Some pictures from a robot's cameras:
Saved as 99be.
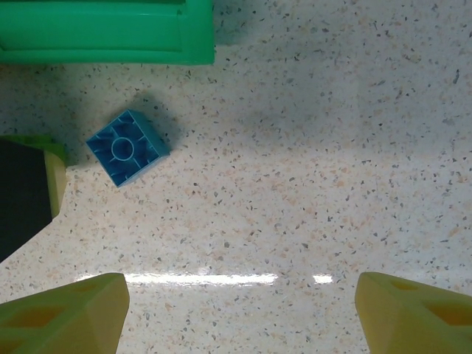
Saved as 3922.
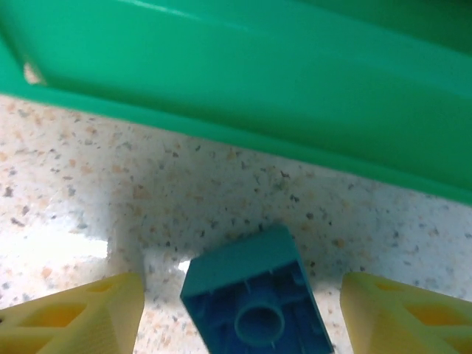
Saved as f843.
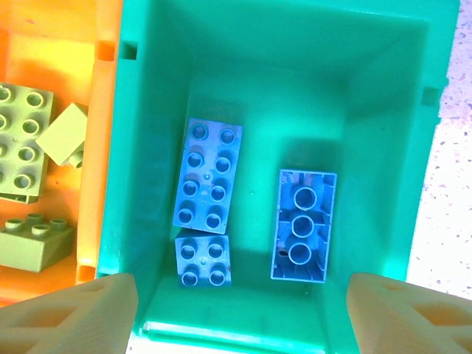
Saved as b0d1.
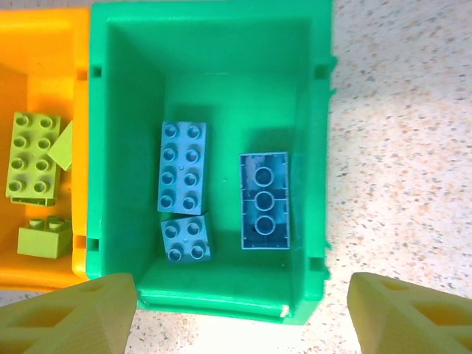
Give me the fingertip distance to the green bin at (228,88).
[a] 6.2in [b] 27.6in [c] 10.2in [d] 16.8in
[a]
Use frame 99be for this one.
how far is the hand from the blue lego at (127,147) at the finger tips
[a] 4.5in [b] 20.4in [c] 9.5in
[a]
